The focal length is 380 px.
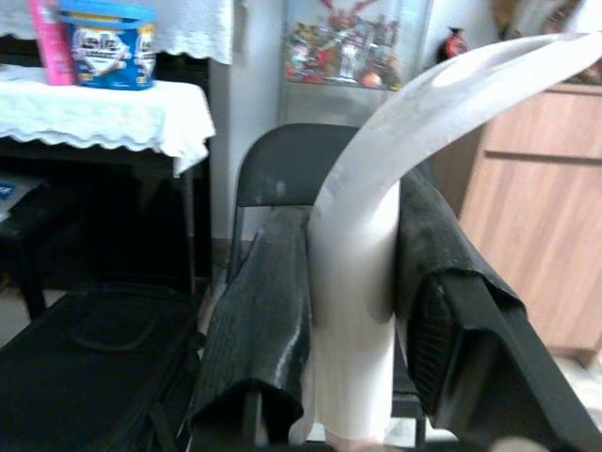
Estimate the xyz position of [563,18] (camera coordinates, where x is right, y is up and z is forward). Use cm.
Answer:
(69.3, 53.3, 99.9)

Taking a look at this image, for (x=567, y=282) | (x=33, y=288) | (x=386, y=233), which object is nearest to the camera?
(x=386, y=233)

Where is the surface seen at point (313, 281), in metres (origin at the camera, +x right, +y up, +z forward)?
(0.003, -0.013, 0.081)

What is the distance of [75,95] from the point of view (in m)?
0.74

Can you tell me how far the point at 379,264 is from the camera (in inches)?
2.95

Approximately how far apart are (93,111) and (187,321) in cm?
50.7

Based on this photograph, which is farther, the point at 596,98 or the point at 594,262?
the point at 594,262

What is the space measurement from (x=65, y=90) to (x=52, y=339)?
1.758ft

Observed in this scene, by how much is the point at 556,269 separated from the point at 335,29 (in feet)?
2.96

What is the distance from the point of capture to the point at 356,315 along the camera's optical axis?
0.08 meters

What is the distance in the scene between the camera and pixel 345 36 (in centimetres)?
106.1

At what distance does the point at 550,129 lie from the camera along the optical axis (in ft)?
2.87

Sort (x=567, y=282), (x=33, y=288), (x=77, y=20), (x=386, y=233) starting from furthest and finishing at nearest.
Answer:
1. (x=567, y=282)
2. (x=33, y=288)
3. (x=77, y=20)
4. (x=386, y=233)

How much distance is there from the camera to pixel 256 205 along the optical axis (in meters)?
0.77

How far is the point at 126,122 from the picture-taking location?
758 millimetres

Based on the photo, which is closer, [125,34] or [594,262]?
[125,34]

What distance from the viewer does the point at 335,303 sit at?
0.08m

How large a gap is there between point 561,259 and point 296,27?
960mm

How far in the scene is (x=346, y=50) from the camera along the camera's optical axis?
106.8 centimetres

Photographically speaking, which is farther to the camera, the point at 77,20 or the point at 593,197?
the point at 593,197

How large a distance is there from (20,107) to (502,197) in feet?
3.56

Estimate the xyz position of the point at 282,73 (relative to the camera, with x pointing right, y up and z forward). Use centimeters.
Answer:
(-4.7, 39.3, 101.6)

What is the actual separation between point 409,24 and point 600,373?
121.4 cm
